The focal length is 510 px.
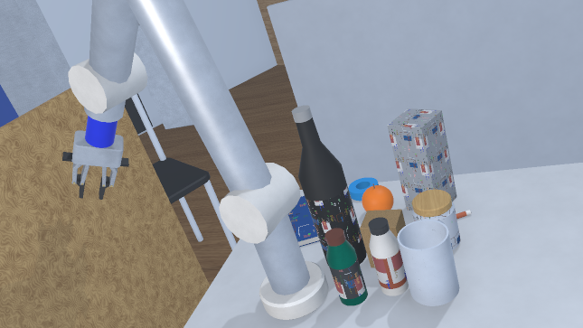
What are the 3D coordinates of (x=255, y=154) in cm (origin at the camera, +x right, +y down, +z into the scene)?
(-5.3, -1.4, 74.9)

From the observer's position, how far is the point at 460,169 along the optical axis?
144.8cm

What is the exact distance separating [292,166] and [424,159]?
80.30 inches

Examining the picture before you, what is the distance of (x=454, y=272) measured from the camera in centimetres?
75.1

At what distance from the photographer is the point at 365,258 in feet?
2.986

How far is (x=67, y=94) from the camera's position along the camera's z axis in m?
1.115

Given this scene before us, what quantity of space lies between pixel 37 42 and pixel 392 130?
174.2cm

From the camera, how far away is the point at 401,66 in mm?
1353

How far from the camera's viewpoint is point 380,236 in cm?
76.5

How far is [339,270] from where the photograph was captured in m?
0.784

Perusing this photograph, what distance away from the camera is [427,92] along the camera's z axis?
4.483ft

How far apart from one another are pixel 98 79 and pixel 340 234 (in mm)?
467

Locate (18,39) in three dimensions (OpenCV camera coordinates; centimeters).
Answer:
(-112.1, -51.2, 211.5)

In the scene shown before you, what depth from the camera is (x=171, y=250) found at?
137.2 centimetres

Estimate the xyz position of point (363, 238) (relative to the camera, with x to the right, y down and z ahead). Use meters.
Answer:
(0.123, 0.126, 0.855)

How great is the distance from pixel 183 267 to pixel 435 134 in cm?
82.6

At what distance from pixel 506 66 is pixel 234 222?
86.8cm
